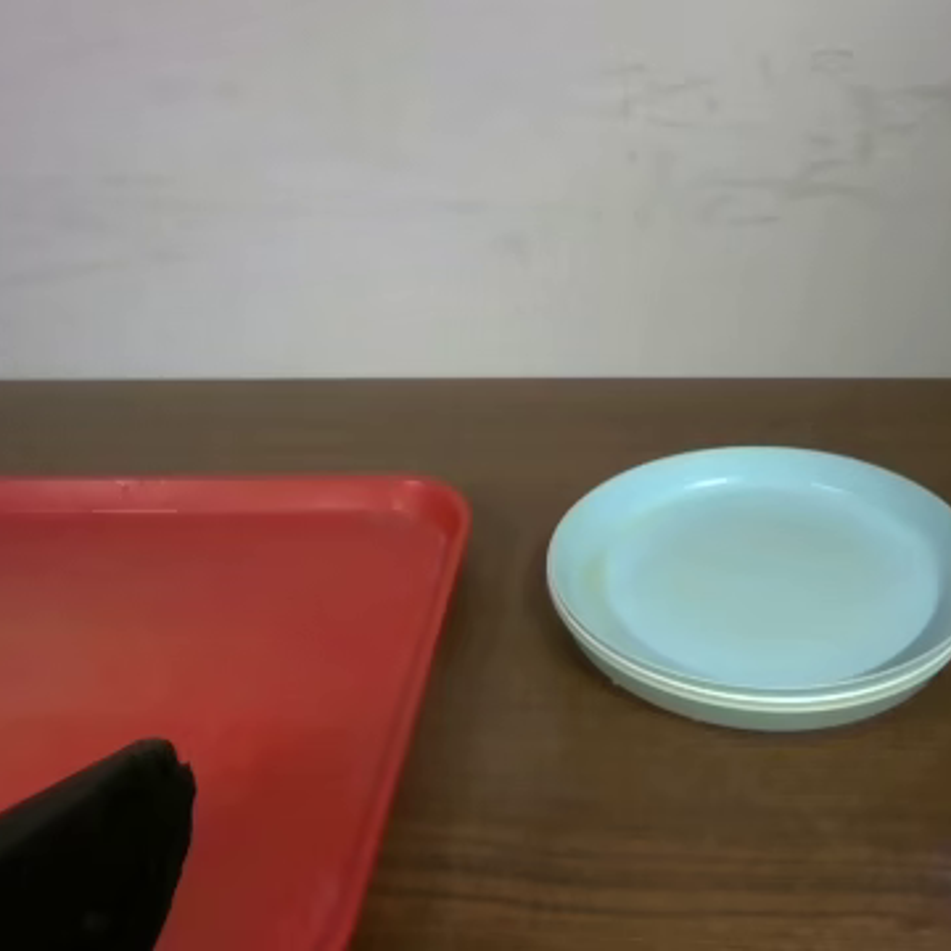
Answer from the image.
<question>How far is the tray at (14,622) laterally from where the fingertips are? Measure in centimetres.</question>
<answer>left 26.6 centimetres</answer>
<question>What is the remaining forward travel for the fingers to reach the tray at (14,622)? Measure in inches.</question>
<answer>9.9 inches</answer>
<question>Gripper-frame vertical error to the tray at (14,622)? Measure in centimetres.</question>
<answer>down 15.2 centimetres</answer>
